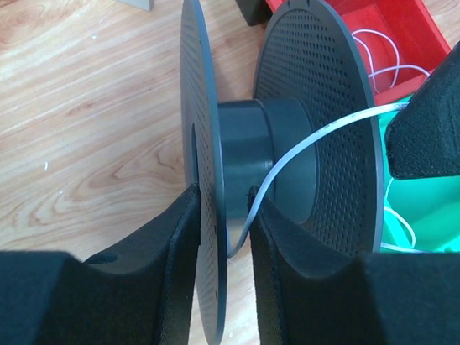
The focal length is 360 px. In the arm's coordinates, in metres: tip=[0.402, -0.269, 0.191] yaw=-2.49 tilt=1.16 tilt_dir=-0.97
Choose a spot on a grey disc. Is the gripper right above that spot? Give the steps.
Grey disc: pixel (311, 71)
Spot straight below the gripper: (223, 192)
Gap right in the picture ≈ 0.048 m
Gap up in the picture ≈ 0.070 m
Picture right, in the arm's axes = (cos(yaw), sin(yaw)) = (cos(-2.49), sin(-2.49)) = (-0.795, -0.606)
Picture up, in the arm's axes = (-sin(yaw), cos(yaw)) = (0.606, -0.795)
Move = gap right × picture right + gap up × picture up = 0.048 × (-0.795, -0.606) + 0.070 × (0.606, -0.795) = (0.004, -0.085) m
New position = tip + move = (0.402, -0.269) + (0.004, -0.085) = (0.406, -0.354) m
Length of the move = √(0.004² + (-0.085)²) = 0.085 m
Lined up (within 0.02 m)? 0.085 ≥ 0.02, so no
